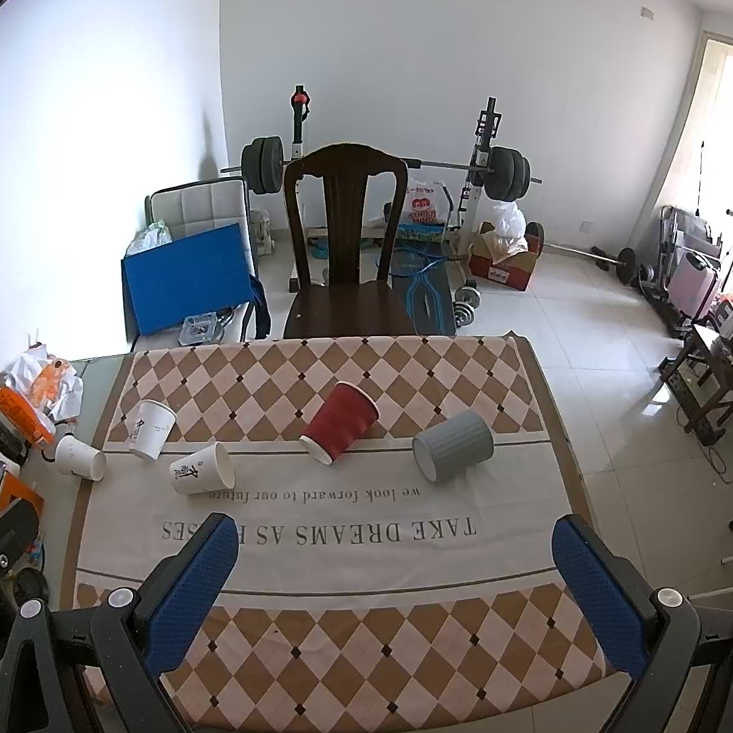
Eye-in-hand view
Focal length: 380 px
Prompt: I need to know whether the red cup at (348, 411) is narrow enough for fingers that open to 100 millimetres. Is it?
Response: Yep

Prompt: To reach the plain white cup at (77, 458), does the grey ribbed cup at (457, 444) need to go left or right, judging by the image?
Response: left

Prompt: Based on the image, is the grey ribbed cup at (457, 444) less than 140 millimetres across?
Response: Yep

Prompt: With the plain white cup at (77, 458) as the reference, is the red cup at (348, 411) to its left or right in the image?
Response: right

